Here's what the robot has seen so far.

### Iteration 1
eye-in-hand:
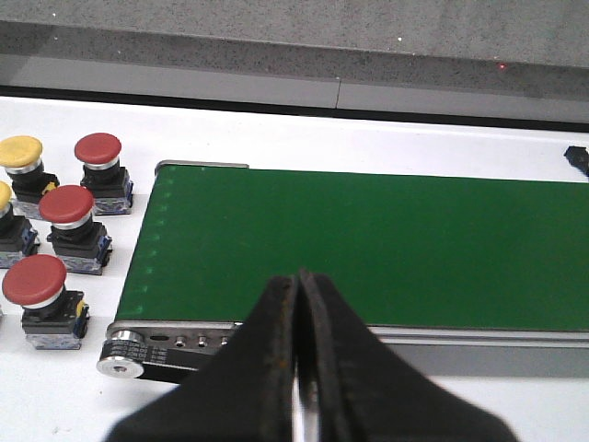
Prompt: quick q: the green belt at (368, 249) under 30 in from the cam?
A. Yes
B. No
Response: A.

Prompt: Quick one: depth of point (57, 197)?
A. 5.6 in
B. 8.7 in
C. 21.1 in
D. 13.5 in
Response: D.

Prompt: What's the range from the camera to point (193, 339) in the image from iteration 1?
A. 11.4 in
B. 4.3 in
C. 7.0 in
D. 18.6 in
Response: A.

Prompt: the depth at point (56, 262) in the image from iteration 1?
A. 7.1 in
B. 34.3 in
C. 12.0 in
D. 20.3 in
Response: C.


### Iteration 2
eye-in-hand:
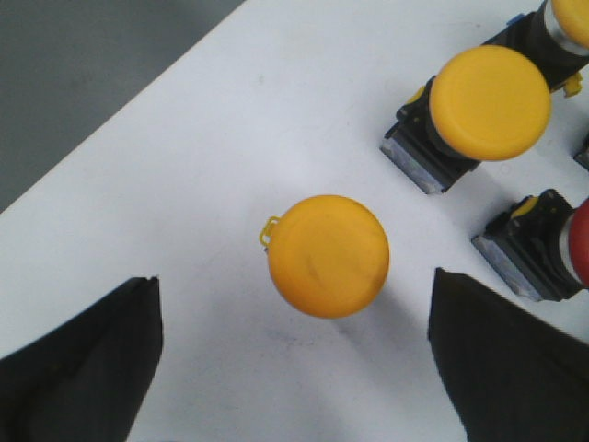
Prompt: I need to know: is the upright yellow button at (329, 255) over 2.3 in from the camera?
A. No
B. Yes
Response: B.


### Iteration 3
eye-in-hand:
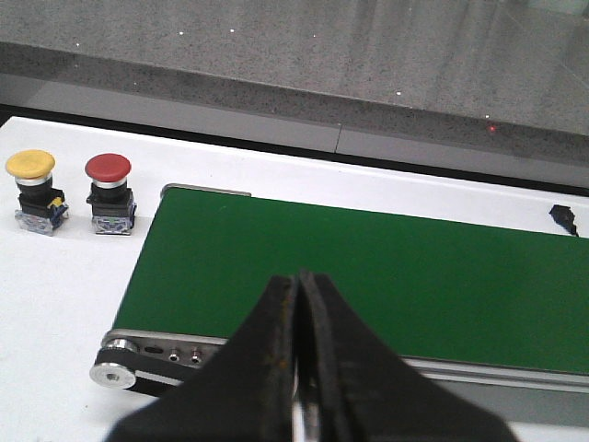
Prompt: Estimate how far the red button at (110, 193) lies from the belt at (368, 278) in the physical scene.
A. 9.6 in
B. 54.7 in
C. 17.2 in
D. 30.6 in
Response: A.

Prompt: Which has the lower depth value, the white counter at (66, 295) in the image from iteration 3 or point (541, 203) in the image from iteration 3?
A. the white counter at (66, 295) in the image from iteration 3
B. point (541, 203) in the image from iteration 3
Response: A.

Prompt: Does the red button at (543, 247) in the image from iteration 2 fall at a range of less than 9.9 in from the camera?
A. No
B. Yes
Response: B.

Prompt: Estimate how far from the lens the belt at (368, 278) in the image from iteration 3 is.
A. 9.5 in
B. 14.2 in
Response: B.

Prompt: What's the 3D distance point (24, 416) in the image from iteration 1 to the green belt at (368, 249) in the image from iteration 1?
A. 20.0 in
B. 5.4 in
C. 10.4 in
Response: C.

